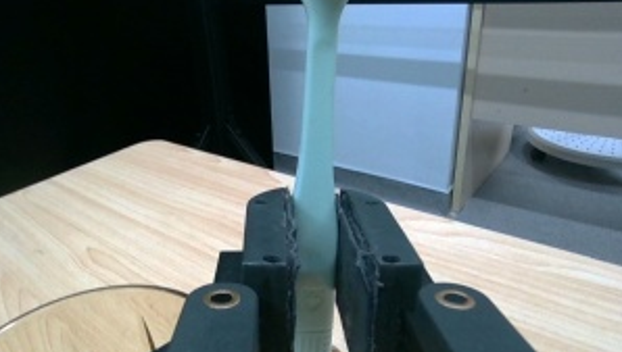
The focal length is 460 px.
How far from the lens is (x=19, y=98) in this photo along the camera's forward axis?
111.4cm

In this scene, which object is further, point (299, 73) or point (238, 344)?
point (299, 73)

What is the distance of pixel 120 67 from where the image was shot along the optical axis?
4.349 feet

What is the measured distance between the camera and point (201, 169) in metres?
0.45

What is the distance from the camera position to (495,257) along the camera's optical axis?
30.6 cm

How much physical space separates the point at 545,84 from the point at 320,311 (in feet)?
4.21

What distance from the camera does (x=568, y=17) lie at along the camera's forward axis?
1.13m

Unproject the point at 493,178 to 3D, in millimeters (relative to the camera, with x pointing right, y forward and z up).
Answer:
(639, 1654, -10)

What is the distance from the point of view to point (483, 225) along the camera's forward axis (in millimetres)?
1377

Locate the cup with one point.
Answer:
(11, 350)

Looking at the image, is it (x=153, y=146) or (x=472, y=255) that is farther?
(x=153, y=146)

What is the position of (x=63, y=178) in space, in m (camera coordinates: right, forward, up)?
(-0.256, 0.450, -0.002)

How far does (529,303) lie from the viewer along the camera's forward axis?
10.44 inches

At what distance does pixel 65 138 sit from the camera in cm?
123.5

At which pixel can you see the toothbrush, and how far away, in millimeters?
(314,138), 96 millimeters

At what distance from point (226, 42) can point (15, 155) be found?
2.242ft

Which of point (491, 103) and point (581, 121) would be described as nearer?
point (581, 121)

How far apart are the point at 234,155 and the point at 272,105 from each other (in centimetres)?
26.6

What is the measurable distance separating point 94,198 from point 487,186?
1.44 meters
